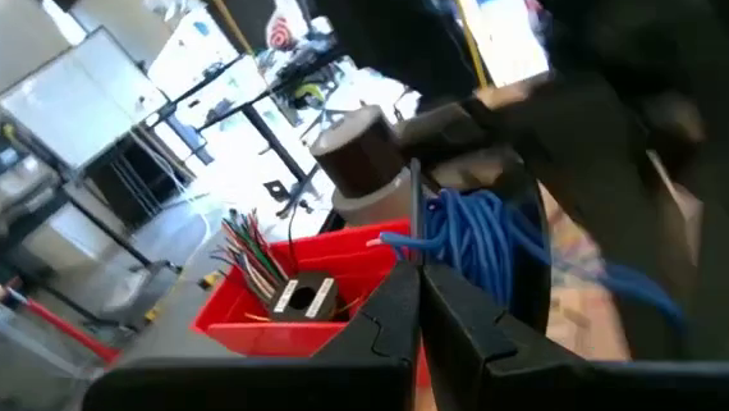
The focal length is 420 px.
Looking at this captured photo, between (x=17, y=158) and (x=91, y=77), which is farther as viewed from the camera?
(x=91, y=77)

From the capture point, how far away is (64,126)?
3602 mm

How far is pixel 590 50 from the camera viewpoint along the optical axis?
0.115 m

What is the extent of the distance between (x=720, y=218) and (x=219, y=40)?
12.849 ft

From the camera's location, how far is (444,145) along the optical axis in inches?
5.96

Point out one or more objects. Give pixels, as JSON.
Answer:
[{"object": "blue cord", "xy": [478, 240]}]

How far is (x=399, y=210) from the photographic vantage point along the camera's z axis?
50.5cm

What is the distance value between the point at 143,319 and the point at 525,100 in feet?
10.184

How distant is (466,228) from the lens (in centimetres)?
11.6

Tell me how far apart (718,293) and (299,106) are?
3485 mm

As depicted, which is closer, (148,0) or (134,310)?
(134,310)

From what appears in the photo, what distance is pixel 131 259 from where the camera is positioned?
351.9 cm

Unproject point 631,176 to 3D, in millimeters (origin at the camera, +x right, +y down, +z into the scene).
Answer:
(65, -7, 98)

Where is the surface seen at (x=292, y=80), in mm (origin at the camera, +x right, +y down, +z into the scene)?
(-380, -660, 2198)

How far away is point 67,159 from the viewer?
11.973ft

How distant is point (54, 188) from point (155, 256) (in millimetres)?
1154

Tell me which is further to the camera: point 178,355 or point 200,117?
point 200,117

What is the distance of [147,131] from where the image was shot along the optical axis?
3.926 m
